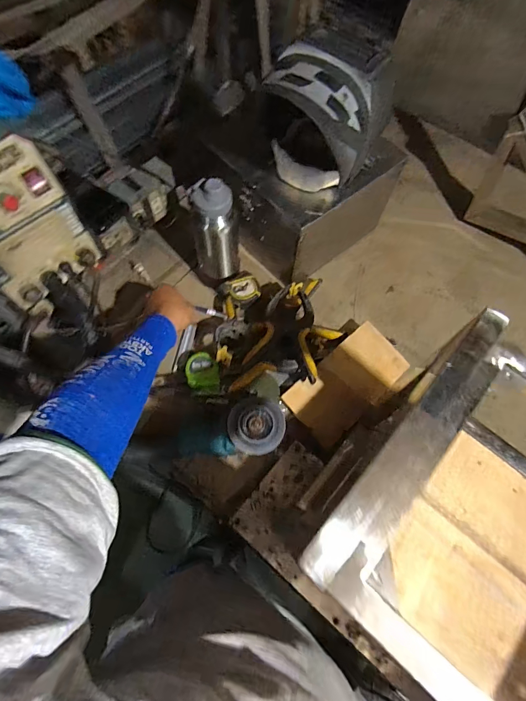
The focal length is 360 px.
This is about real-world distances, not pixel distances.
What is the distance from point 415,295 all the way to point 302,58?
0.520m

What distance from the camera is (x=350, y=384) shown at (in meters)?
0.707

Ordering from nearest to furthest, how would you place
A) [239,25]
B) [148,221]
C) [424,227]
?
[148,221], [424,227], [239,25]

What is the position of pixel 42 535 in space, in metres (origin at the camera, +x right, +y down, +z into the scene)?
(-0.143, 0.120, 0.232)

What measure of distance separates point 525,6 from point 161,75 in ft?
4.219

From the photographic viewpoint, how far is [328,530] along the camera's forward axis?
276 millimetres

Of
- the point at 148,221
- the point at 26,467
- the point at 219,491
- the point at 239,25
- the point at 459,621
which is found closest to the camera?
the point at 26,467

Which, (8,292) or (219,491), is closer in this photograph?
(8,292)

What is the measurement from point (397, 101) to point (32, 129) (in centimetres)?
150.6

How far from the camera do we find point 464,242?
84.6cm

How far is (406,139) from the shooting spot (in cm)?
102.5

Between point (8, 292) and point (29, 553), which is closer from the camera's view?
point (29, 553)

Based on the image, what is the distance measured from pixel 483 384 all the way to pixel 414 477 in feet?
0.381

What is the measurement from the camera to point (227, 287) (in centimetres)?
79.1

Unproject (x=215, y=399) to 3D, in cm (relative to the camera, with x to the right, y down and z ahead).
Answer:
(-9.3, 9.7, 70.5)

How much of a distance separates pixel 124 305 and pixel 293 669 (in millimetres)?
714

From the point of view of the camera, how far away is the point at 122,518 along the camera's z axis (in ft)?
4.130

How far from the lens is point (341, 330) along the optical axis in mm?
791

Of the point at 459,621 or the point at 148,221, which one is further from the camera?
the point at 148,221

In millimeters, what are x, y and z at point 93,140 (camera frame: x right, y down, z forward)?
(-632, -785, 1334)

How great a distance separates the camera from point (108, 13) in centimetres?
88.8

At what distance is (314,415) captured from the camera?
699mm

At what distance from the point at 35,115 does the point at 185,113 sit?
0.490 metres
